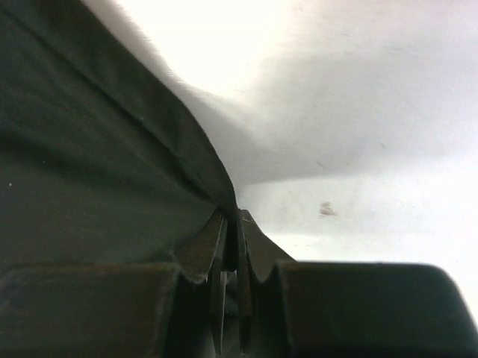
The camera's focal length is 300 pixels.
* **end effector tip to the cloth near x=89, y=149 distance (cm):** 8.2
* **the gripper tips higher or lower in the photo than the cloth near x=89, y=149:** lower
